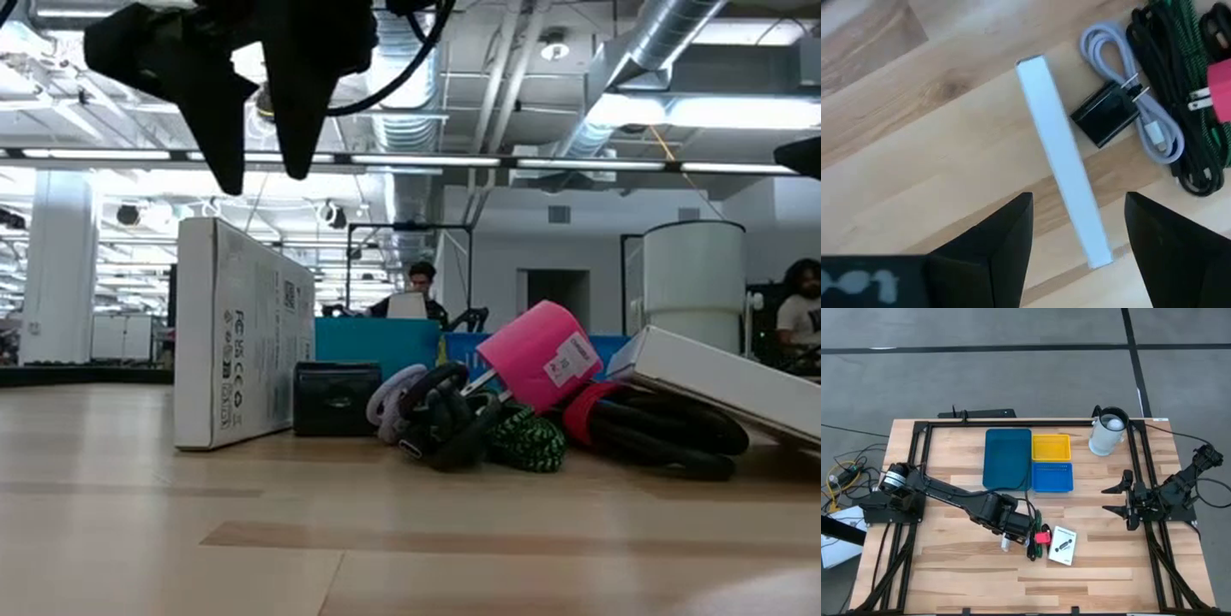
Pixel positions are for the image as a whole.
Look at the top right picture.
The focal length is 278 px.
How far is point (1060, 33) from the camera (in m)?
0.200
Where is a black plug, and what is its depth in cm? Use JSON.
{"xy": [1102, 116], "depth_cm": 18.6}
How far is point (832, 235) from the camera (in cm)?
23.4
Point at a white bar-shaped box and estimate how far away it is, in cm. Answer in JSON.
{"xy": [1059, 154], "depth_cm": 13.7}
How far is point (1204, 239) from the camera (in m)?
0.067
